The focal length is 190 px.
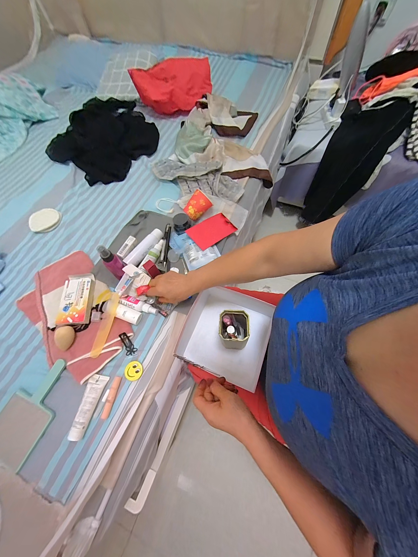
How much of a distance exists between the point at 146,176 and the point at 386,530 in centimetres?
93.9

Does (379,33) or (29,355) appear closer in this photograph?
(29,355)

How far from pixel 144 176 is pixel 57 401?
769 millimetres

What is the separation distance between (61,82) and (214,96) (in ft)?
3.181

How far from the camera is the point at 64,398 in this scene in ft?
1.453

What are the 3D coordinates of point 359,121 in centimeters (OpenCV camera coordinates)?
(69.2, -72.3, 86.1)

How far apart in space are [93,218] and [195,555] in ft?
4.155

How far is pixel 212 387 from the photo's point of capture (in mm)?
362

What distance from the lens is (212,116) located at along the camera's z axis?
2.677 ft

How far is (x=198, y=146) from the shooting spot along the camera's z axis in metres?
0.758

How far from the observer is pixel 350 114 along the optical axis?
89.1 cm

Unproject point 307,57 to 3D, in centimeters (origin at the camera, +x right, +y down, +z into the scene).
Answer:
(53.8, -120.2, 101.9)

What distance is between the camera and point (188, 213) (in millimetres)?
602

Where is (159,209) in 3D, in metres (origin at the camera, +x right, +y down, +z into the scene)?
(-0.175, -0.247, 0.665)

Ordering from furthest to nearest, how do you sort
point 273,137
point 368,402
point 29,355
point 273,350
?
point 273,137 → point 29,355 → point 273,350 → point 368,402

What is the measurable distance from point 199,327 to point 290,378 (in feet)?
1.022

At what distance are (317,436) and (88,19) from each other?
2.472m

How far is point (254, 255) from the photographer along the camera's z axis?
36.2 cm

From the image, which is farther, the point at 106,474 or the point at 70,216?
the point at 70,216

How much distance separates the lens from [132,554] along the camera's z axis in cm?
68.4

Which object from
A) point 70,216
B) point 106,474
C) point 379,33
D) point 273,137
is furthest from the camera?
point 379,33

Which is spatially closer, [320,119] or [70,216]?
[70,216]

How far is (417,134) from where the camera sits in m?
0.796
